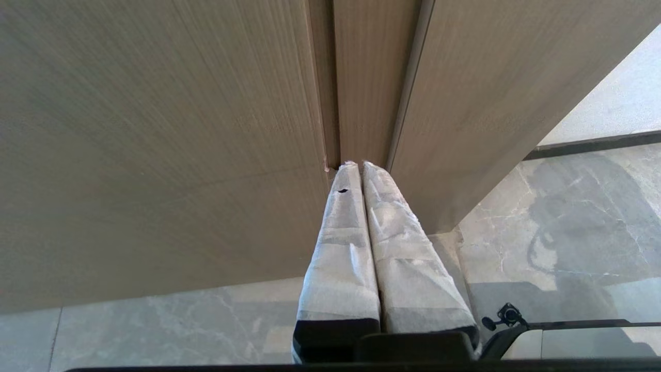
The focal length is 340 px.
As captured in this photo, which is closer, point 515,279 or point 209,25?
point 209,25

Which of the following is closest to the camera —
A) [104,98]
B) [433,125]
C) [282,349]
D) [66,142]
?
[104,98]

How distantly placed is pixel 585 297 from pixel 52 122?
2.913 ft

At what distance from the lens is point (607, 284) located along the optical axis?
2.335 feet

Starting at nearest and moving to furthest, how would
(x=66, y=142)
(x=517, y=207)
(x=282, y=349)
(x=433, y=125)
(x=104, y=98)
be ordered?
1. (x=104, y=98)
2. (x=66, y=142)
3. (x=433, y=125)
4. (x=282, y=349)
5. (x=517, y=207)

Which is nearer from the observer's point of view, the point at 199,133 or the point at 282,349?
the point at 199,133

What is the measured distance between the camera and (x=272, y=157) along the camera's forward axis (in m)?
0.26

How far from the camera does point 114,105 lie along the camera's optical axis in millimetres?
193

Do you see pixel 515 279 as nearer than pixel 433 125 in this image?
No

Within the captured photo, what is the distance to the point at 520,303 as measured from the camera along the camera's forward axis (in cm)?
68.7

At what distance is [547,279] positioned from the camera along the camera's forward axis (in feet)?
2.31

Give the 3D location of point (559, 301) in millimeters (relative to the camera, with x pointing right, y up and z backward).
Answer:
(468, -222, -687)

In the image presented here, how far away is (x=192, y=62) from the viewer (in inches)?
6.82

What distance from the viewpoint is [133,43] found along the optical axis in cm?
15.9

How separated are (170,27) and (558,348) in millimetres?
523

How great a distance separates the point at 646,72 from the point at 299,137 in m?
0.67

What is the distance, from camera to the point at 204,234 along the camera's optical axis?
400 mm

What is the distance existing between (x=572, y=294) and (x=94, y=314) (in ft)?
3.28

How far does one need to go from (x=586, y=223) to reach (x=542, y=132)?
52.1cm

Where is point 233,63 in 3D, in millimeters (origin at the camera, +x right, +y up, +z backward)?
(-50, 67, -177)

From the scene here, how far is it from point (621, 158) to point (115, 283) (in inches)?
44.48

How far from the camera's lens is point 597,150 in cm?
81.1

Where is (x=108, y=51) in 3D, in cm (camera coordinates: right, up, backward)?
(-10.6, 6.8, -16.1)
